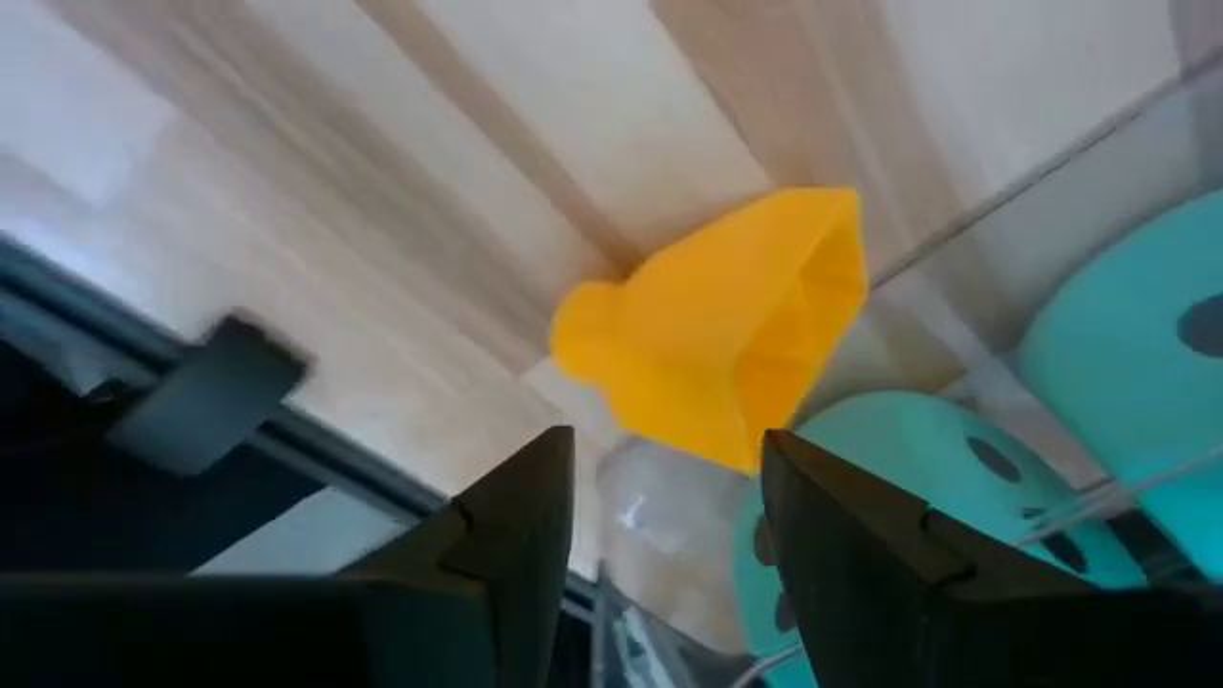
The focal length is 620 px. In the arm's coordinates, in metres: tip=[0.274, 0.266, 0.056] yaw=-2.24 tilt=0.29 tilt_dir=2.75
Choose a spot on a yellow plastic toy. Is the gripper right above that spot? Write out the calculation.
Yellow plastic toy: at (717, 335)
Spot straight below the gripper: (642, 321)
Offset right in the image ~ 0.015 m
Offset up in the image ~ 0.004 m
Image right, in the arm's axes = (cos(yaw), sin(yaw)) = (cos(-2.24), sin(-2.24)) = (-0.620, -0.784)
Image up, in the arm's axes = (-sin(yaw), cos(yaw)) = (0.784, -0.620)
Move = offset right * image right + offset up * image up = 0.015 * (-0.620, -0.784) + 0.004 * (0.784, -0.620) = (-0.006, -0.014) m
Goal = tip + move = (0.274, 0.266) + (-0.006, -0.014) = (0.268, 0.252) m
Distance to move = sqrt((-0.006)**2 + (-0.014)**2) = 0.015 m
Lined up (within 0.02 m)? 0.015 < 0.02, so yes
